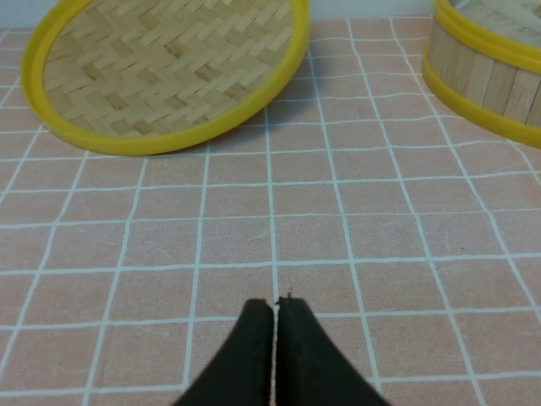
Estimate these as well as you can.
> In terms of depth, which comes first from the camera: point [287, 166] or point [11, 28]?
point [287, 166]
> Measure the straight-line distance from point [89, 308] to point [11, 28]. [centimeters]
roughly 43.3 cm
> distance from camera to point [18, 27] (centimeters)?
roughly 57.7 cm
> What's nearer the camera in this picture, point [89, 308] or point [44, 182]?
point [89, 308]
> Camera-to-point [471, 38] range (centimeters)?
roughly 39.8 cm
